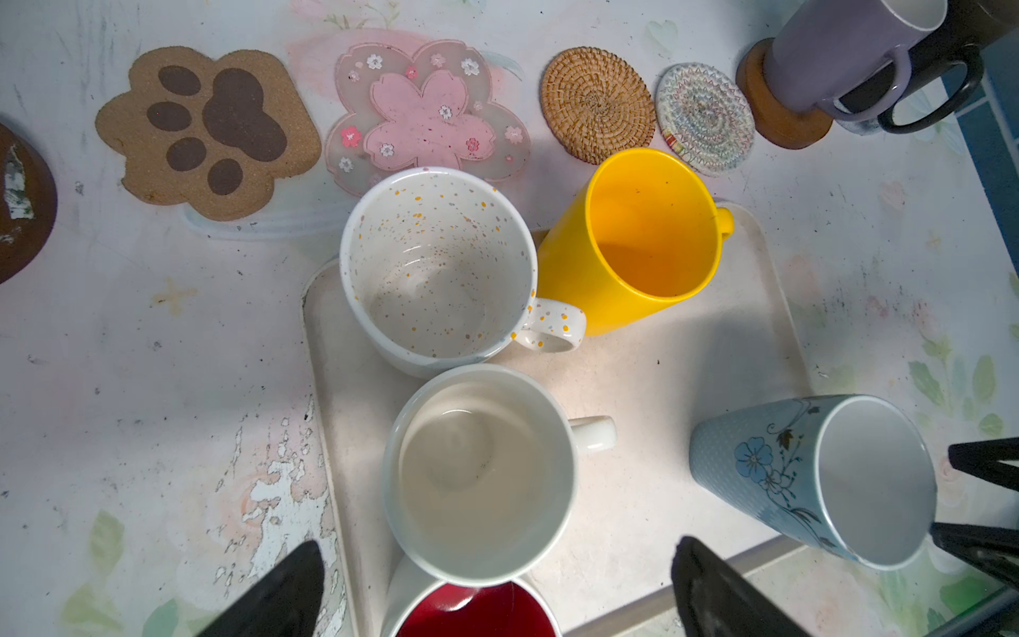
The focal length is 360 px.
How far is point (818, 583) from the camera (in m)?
0.290
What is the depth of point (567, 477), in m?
0.156
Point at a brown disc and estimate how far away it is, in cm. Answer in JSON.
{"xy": [596, 98], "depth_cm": 31.1}
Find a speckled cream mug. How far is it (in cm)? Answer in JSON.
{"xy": [437, 244], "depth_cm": 23.4}
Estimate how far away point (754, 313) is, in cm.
31.3
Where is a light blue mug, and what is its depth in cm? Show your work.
Pixel: (868, 487)
Opposite edges: (791, 537), (842, 395)
Size in pixels = √((842 - 791)² + (537 - 395)²) = 151 px
True size ≈ 7.9 cm
Distance from the camera = focal length × true size / size in pixels = 360 × 7.9 / 151 = 18.8 cm
